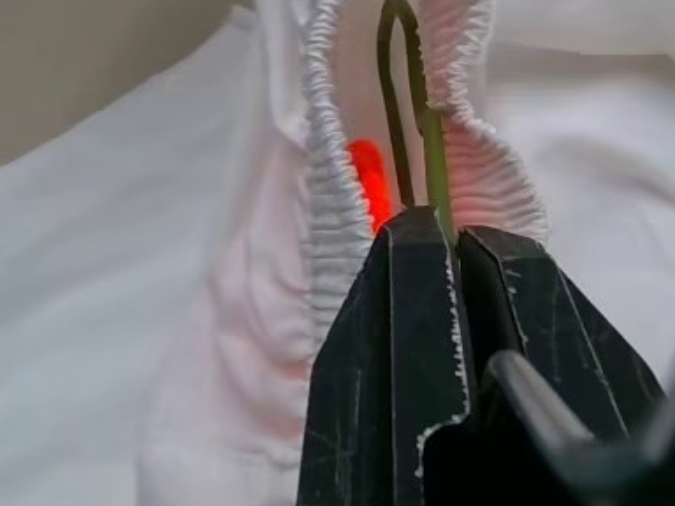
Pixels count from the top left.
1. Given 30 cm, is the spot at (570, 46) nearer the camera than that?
Yes.
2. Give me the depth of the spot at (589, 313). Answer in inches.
Looks like 2.8 in.
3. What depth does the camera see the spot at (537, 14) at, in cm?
I'd say 20.7 cm.
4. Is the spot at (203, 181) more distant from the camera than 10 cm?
Yes.
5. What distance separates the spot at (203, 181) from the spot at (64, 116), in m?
0.058 m
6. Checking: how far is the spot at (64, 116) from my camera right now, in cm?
That's 26.1 cm.
